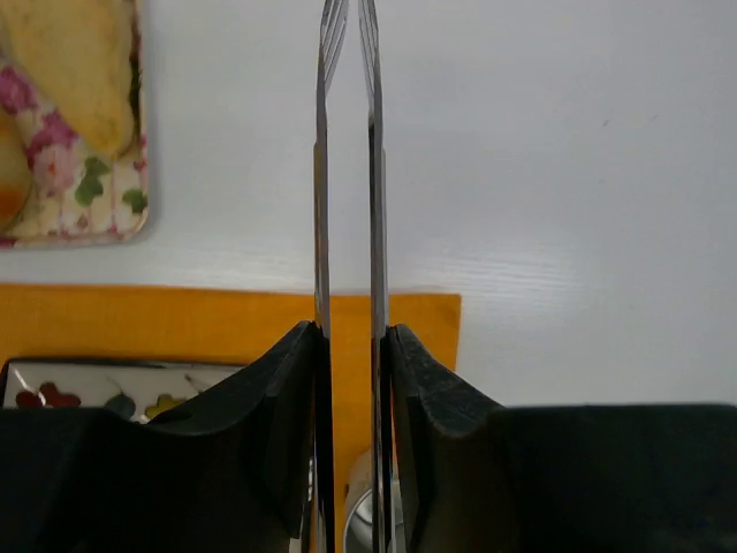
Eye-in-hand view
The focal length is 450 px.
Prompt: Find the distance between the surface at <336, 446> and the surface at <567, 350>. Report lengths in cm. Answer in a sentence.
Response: The vector from the surface at <336, 446> to the surface at <567, 350> has a length of 19.8 cm.

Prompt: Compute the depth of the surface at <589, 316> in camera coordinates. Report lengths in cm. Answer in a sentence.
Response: The distance from the camera to the surface at <589, 316> is 36.6 cm.

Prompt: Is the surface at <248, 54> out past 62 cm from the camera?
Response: no

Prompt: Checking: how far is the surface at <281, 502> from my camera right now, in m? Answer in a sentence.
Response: From where the picture was taken, the surface at <281, 502> is about 0.095 m away.

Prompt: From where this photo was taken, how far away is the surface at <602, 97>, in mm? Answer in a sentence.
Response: In this image, the depth of the surface at <602, 97> is roughly 376 mm.

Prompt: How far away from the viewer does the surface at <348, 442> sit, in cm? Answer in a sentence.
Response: The depth of the surface at <348, 442> is 33.6 cm.

